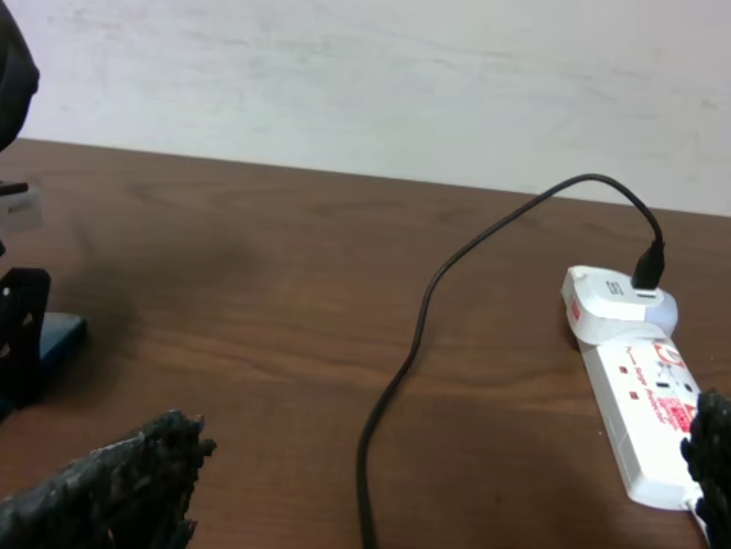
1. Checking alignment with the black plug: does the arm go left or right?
For the black plug, it's right.
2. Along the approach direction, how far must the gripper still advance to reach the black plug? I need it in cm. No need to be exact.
Still 27 centimeters.
